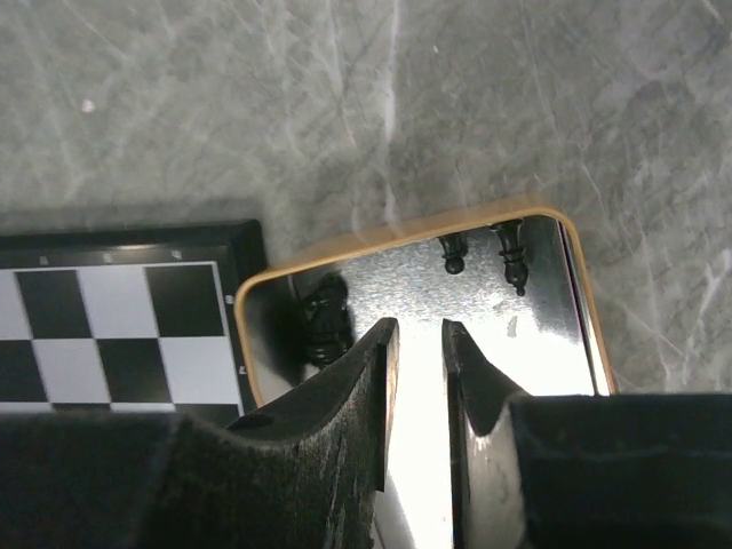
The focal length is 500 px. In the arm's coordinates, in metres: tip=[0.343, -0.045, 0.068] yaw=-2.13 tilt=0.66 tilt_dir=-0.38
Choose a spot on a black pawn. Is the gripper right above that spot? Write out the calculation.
Black pawn: at (506, 229)
Spot straight below the gripper: (445, 285)
Offset right in the image ≈ 0.024 m
Offset up in the image ≈ 0.026 m
Image right, in the arm's axes = (cos(yaw), sin(yaw)) = (cos(-2.13), sin(-2.13)) = (-0.531, -0.848)
Image up, in the arm's axes = (-sin(yaw), cos(yaw)) = (0.848, -0.531)
Move = offset right × image right + offset up × image up = 0.024 × (-0.531, -0.848) + 0.026 × (0.848, -0.531) = (0.009, -0.034) m
Target = tip + move = (0.343, -0.045) + (0.009, -0.034) = (0.352, -0.079) m
Distance to move = √(0.009² + (-0.034)²) = 0.035 m
Lined up (within 0.02 m)? 0.035 ≥ 0.02, so no
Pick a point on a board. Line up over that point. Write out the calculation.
Board: at (92, 317)
Spot straight below the gripper: (445, 285)
Offset right in the image ≈ -0.154 m
Offset up in the image ≈ -0.015 m
Image right, in the arm's axes = (cos(yaw), sin(yaw)) = (cos(-2.13), sin(-2.13)) = (-0.531, -0.848)
Image up, in the arm's axes = (-sin(yaw), cos(yaw)) = (0.848, -0.531)
Move = offset right × image right + offset up × image up = -0.154 × (-0.531, -0.848) + (-0.015) × (0.848, -0.531) = (0.069, 0.139) m
Target = tip + move = (0.343, -0.045) + (0.069, 0.139) = (0.412, 0.094) m
Distance to move = √(0.069² + 0.139²) = 0.155 m
Lined up before moving (within 0.02 m)? 0.155 ≥ 0.02, so no
